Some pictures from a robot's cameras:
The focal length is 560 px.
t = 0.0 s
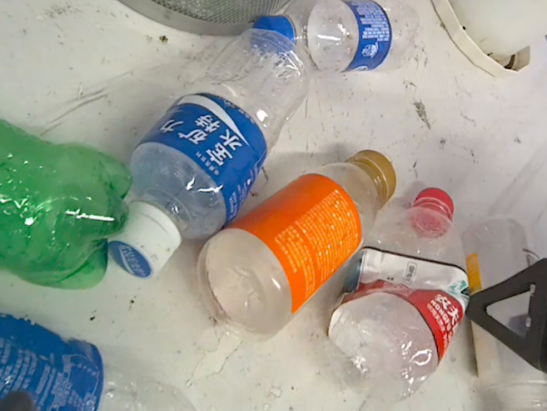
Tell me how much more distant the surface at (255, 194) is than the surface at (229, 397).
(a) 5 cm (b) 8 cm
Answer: (a)
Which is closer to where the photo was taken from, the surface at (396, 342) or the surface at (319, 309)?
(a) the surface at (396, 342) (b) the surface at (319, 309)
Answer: (a)
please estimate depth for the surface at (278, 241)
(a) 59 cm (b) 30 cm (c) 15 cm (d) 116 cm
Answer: (b)
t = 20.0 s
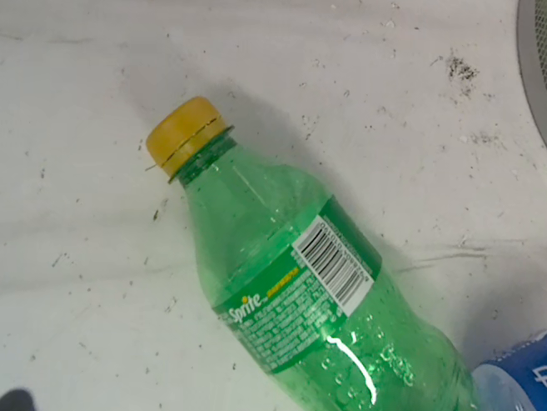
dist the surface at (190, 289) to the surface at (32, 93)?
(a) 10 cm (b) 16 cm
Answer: (a)
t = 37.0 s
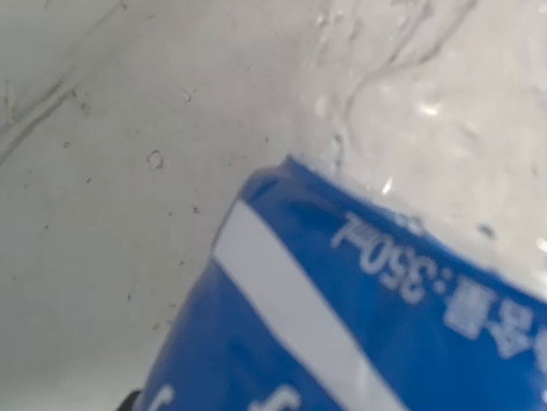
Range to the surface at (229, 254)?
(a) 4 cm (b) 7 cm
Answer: (b)
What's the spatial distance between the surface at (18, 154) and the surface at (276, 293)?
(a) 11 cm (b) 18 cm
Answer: (a)
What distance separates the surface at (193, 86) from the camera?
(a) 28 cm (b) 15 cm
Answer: (b)
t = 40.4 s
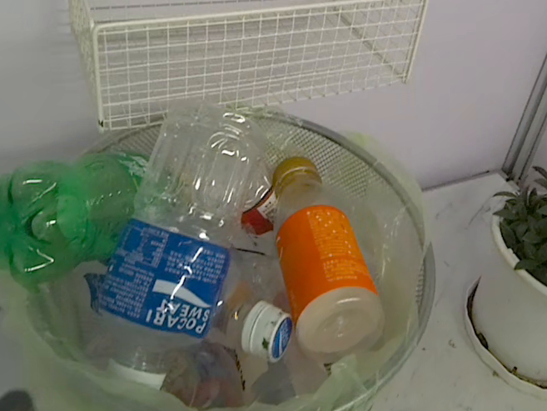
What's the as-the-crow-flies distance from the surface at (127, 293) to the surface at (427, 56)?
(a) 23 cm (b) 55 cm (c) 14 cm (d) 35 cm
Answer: (b)
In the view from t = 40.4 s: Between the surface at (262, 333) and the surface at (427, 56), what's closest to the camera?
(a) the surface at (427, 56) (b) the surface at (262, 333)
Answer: (b)
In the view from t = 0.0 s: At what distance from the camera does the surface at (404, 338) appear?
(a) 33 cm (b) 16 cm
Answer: (a)
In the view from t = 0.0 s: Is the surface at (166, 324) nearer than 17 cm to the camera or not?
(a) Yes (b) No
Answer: (b)
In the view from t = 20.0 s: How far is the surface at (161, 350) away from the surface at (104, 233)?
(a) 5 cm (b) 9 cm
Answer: (a)
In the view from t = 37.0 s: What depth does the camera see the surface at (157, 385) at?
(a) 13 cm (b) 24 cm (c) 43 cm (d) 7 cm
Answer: (d)
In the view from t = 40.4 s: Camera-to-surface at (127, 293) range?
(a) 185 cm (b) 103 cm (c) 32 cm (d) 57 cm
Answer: (c)
